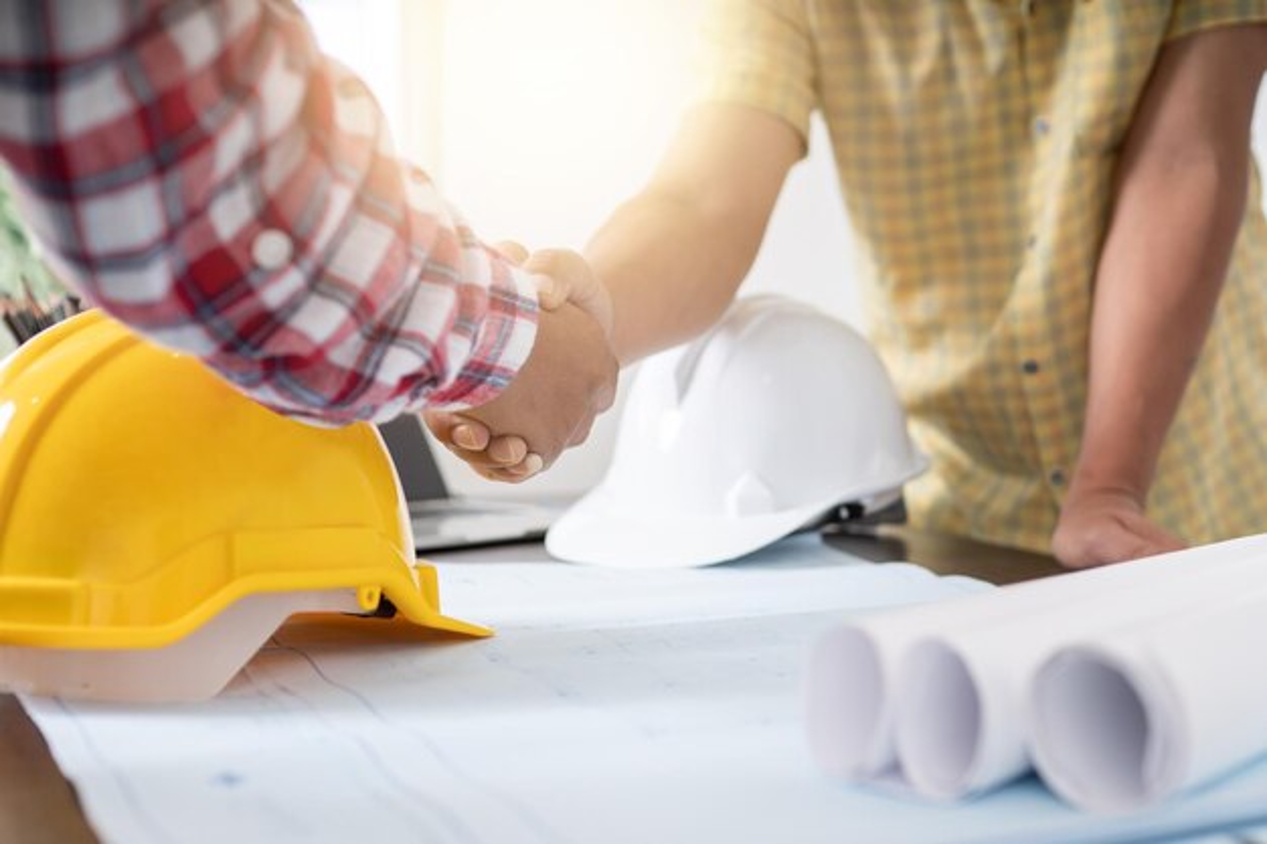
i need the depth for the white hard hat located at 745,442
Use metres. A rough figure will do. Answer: 1.53 metres
